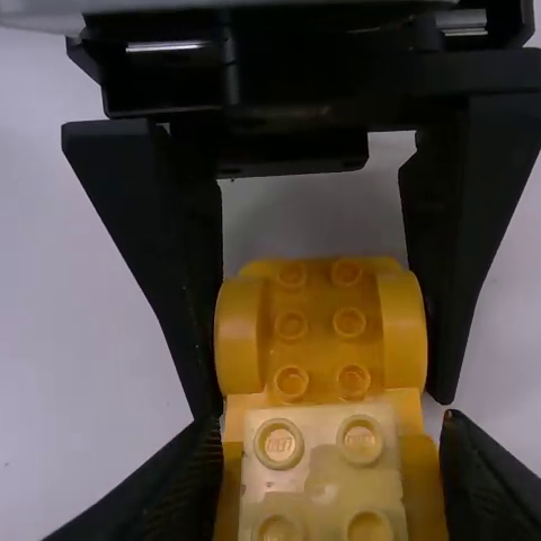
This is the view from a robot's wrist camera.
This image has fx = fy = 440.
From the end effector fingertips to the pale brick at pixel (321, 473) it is 8 millimeters.
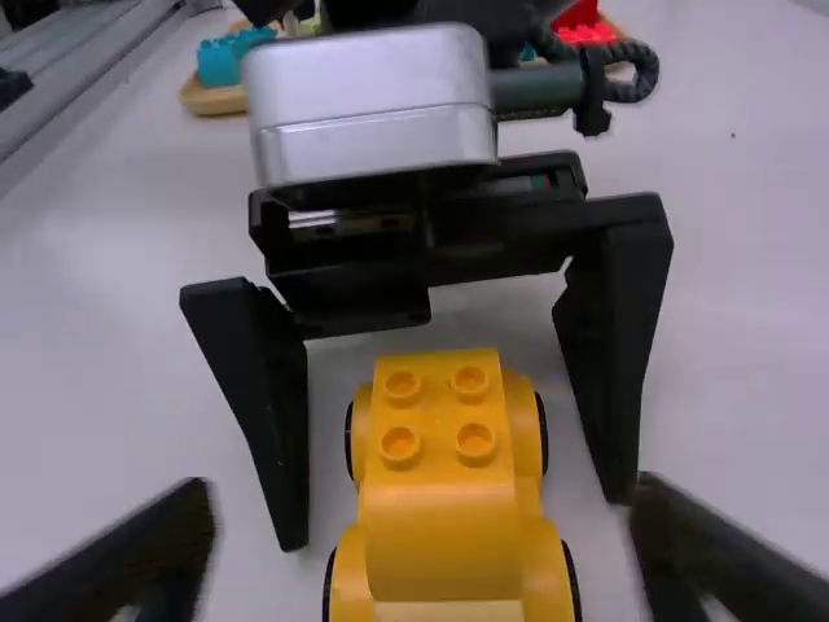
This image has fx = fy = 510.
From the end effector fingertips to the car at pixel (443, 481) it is 11 millimeters.
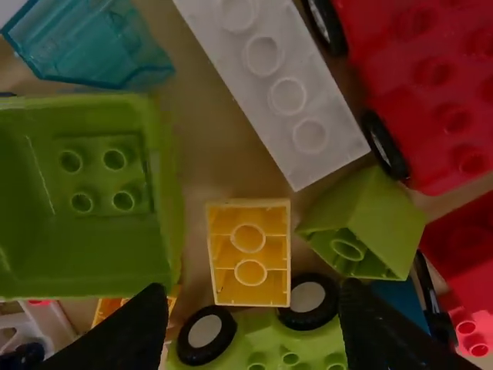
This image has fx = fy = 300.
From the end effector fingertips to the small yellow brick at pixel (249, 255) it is 29 millimeters.
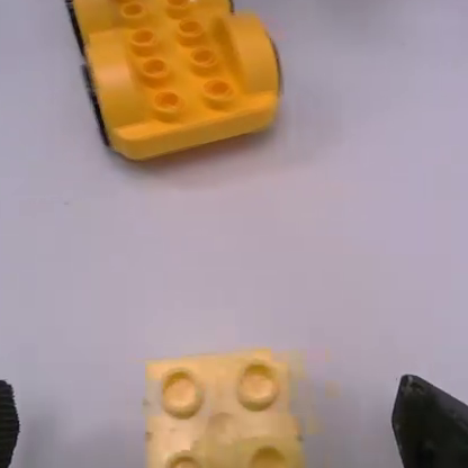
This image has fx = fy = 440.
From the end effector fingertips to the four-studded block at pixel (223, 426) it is 7 millimeters.
